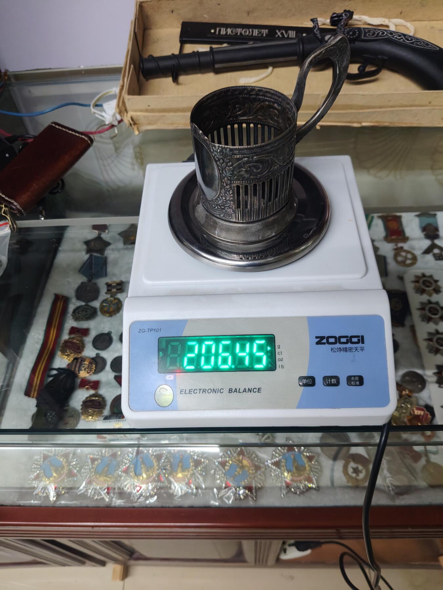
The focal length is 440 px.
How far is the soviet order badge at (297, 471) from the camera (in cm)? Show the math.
Endpoints: (267, 465), (320, 465)
Real size: about 6.5 cm
Size in pixels = 320 - 267 = 53 px
Depth = focal length * real size / size in pixels = 440 * 6.5 / 53 = 54.0 cm
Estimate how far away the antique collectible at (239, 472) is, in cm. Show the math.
Endpoints: (231, 448), (231, 504)
Real size: about 6.9 cm
Size in pixels = 504 - 448 = 56 px
Depth = focal length * real size / size in pixels = 440 * 6.9 / 56 = 54.2 cm
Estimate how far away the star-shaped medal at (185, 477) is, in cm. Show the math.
Endpoints: (179, 449), (179, 498)
Real size: about 6.0 cm
Size in pixels = 498 - 449 = 49 px
Depth = focal length * real size / size in pixels = 440 * 6.0 / 49 = 53.9 cm
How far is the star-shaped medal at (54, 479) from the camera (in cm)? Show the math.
Endpoints: (53, 450), (53, 502)
Real size: about 6.9 cm
Size in pixels = 502 - 450 = 52 px
Depth = focal length * real size / size in pixels = 440 * 6.9 / 52 = 58.4 cm
